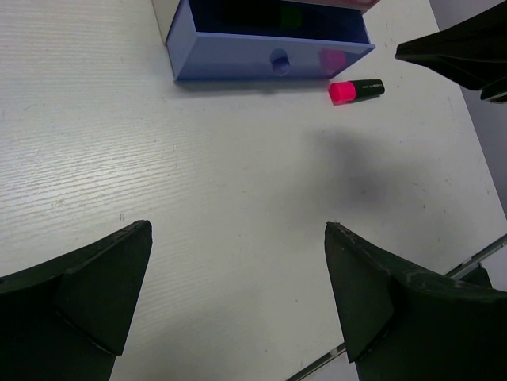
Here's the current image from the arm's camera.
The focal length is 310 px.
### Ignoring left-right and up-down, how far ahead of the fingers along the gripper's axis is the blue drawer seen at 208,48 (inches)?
7.5

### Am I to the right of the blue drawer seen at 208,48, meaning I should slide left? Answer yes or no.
yes

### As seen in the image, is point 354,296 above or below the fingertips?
below

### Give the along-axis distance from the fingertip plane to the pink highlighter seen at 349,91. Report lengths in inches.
11.4

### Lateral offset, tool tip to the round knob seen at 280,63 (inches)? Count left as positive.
-1.5

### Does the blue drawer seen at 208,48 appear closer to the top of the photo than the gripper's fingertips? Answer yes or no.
yes

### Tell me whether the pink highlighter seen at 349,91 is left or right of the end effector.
right

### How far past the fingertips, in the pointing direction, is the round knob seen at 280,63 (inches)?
9.3

